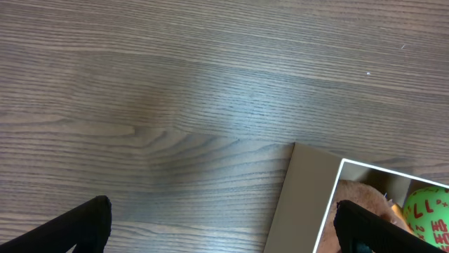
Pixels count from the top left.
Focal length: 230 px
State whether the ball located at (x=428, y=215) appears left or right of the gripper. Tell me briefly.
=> Hmm, right.
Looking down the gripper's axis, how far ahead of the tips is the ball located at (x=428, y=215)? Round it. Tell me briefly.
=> Approximately 0.09m.
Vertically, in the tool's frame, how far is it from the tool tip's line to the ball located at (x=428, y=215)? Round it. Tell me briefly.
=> Should be 0.10m down.
